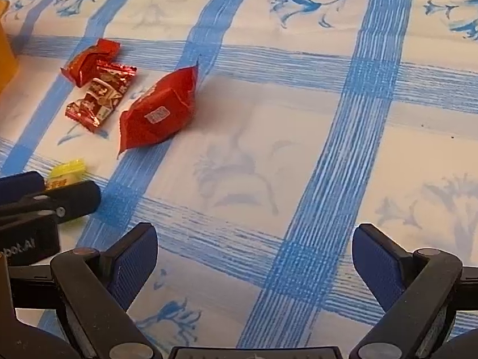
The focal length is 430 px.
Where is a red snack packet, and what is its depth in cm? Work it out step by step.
Pixel: (163, 112)
Endpoints: (119, 150), (196, 82)
Size in the image = sqrt((196 - 119)**2 + (150 - 82)**2) = 103 px
Actual size ~ 6.1 cm
Distance = focal length * actual size / size in the image = 430 * 6.1 / 103 = 25.5 cm
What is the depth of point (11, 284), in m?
0.077
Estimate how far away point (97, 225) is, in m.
0.230
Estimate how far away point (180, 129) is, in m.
0.244
